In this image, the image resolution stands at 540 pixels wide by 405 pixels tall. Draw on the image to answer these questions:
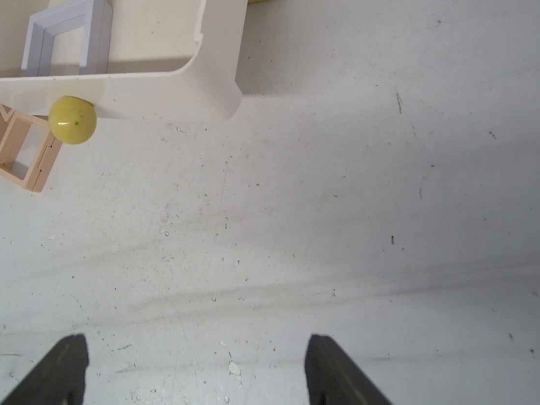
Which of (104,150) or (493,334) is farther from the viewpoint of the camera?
(104,150)

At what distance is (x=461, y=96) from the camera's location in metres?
0.23

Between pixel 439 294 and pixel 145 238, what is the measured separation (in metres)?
0.20

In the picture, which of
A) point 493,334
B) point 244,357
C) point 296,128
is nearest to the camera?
point 493,334

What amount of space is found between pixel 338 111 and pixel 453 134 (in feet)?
0.23

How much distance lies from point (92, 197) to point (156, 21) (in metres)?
0.17

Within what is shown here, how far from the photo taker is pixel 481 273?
21.8cm

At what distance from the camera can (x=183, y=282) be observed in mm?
250

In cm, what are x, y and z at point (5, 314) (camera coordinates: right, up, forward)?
(-25.5, -10.3, 28.0)

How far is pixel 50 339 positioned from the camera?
0.27 m

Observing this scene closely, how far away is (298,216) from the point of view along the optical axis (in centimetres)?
24.2

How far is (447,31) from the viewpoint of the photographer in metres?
0.24

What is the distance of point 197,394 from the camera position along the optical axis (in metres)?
0.23

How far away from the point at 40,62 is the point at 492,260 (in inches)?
12.52

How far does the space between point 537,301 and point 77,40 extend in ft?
1.04

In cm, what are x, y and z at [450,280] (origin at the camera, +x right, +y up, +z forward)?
(9.8, -3.9, 22.0)

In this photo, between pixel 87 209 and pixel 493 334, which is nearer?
pixel 493 334

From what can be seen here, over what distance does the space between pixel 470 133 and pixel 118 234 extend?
263mm

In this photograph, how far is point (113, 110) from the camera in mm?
186

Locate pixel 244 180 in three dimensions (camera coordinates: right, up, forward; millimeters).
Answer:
(-21, 16, 255)

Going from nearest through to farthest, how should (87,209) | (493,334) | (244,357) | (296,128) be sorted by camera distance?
(493,334)
(244,357)
(296,128)
(87,209)

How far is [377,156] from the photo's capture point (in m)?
0.24

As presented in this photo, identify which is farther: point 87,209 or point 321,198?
point 87,209
